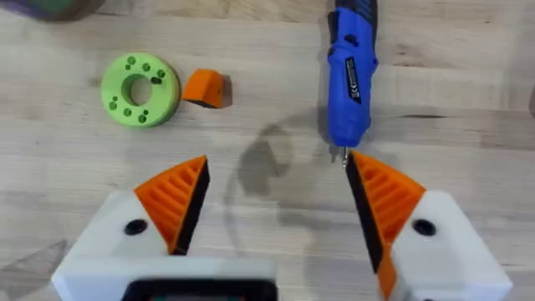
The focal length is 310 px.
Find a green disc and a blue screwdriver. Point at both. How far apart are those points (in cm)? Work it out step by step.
Green disc: pixel (136, 66), depth ≈ 35.7 cm
Blue screwdriver: pixel (354, 63), depth ≈ 32.5 cm
Offset across the image ≈ 24.5 cm
Depth offset = 35.7 - 32.5 = 3.2 cm
Distance = sqrt(offset across the image^2 + depth offset^2) = sqrt(24.5^2 + 3.2^2) = 24.7 cm
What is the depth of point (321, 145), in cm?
37.1
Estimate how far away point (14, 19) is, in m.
0.38
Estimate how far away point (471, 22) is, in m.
0.36
